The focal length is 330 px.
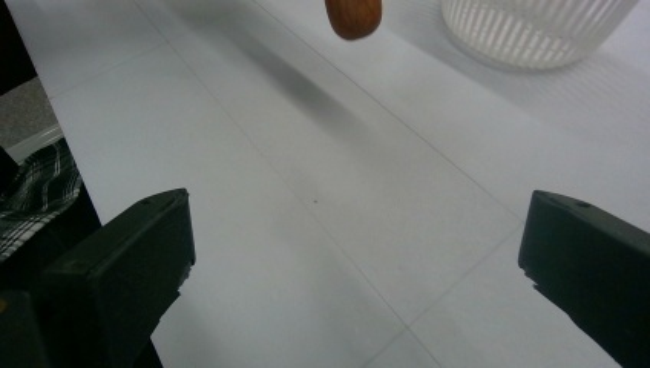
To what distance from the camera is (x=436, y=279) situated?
18.1 centimetres

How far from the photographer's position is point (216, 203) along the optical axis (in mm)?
215

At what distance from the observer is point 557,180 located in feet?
0.68

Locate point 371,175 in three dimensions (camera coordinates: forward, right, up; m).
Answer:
(0.217, 0.031, 0.005)

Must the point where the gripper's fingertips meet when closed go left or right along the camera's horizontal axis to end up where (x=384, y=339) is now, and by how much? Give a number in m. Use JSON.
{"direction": "right", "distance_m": 0.021}

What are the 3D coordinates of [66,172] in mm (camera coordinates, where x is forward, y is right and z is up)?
(321, -250, 11)

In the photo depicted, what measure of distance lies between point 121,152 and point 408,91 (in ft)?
0.71

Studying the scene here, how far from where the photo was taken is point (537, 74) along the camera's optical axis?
0.25 metres

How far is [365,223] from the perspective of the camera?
0.20m

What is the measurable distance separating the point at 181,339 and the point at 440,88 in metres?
0.24

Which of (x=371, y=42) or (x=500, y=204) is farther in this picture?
(x=371, y=42)

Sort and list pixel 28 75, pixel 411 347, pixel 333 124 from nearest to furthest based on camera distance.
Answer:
pixel 411 347
pixel 333 124
pixel 28 75

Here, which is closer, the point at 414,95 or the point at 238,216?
the point at 238,216

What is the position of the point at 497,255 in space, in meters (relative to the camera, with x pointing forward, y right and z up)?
(0.186, 0.097, -0.040)

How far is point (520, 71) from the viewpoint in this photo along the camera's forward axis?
0.834 feet

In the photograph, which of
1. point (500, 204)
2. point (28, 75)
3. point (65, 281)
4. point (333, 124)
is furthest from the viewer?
point (28, 75)

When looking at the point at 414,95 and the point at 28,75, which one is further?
the point at 28,75

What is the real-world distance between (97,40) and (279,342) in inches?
12.55

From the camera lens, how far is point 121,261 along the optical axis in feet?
0.20

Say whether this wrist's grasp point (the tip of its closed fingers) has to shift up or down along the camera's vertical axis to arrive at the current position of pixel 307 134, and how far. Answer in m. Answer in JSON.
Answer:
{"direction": "up", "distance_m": 0.042}

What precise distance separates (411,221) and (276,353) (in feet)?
0.34

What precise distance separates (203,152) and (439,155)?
0.16 metres

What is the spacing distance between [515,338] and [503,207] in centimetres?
7.3

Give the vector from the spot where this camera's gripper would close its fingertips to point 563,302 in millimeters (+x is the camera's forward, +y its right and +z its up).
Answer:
(-33, 49, -22)

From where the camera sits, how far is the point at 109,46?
0.30m

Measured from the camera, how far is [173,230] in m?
0.08

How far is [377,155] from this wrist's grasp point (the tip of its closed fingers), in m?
0.12
